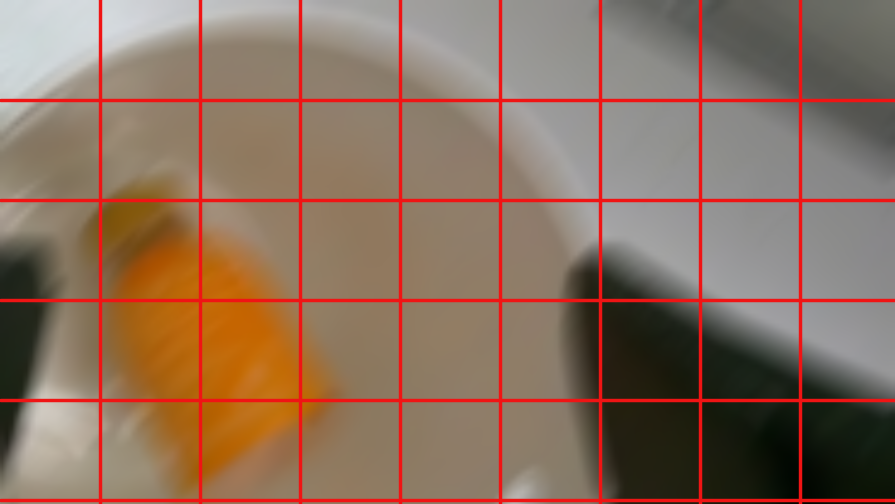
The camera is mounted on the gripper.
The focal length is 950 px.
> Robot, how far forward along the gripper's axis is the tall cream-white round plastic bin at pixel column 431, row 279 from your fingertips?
about 87 millimetres
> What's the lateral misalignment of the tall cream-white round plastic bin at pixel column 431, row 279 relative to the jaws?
36 millimetres right
